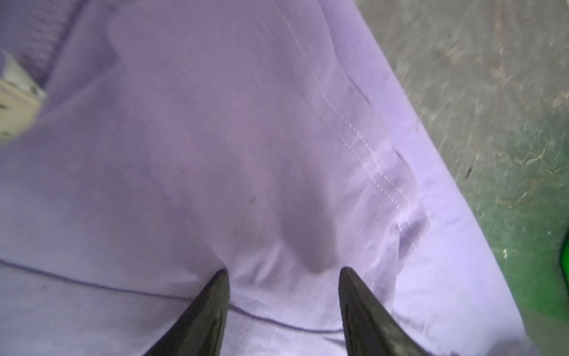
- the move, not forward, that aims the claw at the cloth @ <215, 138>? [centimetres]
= left 2.9 / up 6.0
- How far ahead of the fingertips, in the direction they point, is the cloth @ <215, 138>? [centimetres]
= 2.3
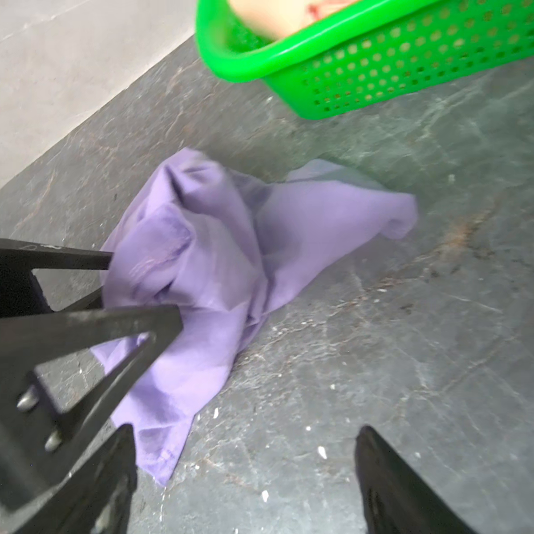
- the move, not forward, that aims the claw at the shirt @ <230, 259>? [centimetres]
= left 0.7 / up 1.8
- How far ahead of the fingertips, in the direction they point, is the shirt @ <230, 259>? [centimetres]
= 8.6
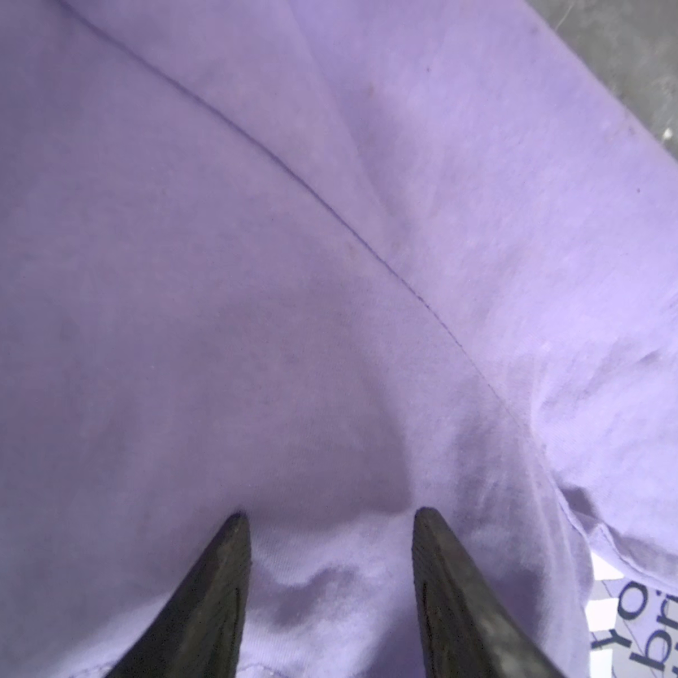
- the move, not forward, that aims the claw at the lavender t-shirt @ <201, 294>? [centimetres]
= left 3.1 / up 5.2
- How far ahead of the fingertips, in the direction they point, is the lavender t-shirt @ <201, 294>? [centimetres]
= 2.7
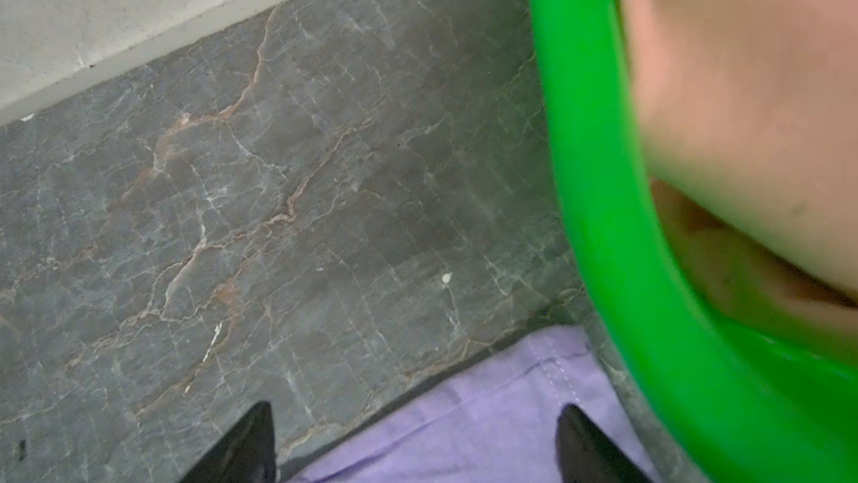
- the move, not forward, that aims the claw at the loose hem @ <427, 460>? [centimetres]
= right 0.5 / down 6.4
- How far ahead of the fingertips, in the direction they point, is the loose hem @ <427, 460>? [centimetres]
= 2.9
